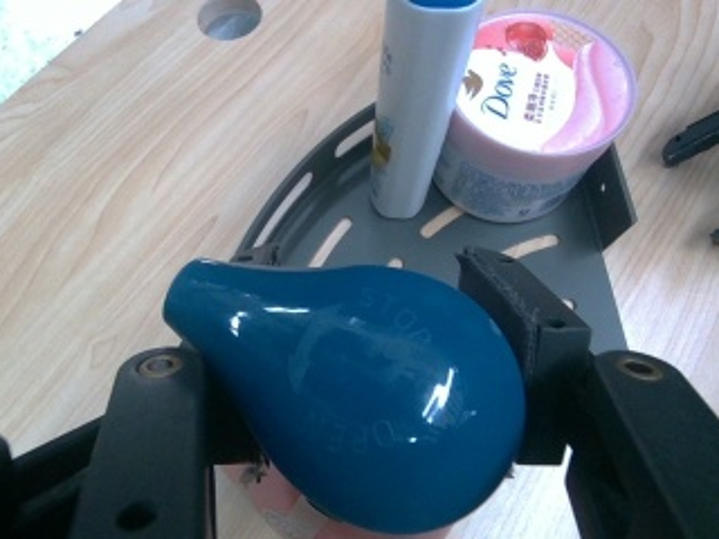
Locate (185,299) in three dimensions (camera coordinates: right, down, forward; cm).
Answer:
(-3.0, 0.5, 8.2)

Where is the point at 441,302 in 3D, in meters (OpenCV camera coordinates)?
(0.013, 0.005, 0.080)

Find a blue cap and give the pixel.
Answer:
(446,3)

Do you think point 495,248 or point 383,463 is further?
point 495,248

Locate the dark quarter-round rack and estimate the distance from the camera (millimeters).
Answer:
(578, 241), 297 millimeters

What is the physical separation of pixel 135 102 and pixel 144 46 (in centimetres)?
5.4

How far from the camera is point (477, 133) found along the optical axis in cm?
24.3

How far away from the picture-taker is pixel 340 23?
0.365 m

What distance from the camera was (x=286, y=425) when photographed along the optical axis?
7.4 cm

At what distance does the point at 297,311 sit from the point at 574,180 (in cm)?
23.6

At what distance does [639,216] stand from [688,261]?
0.121 ft

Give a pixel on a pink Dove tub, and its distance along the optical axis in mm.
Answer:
[535,111], 246 mm

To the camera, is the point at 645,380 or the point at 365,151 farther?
the point at 365,151

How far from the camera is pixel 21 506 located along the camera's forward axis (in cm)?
6.0

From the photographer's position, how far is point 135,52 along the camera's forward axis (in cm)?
35.3

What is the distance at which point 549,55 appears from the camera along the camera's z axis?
0.851 ft

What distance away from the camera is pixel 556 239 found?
300 millimetres

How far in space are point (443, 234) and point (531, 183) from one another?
6.0 centimetres

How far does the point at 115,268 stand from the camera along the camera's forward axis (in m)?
0.285

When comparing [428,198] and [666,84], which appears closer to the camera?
[428,198]
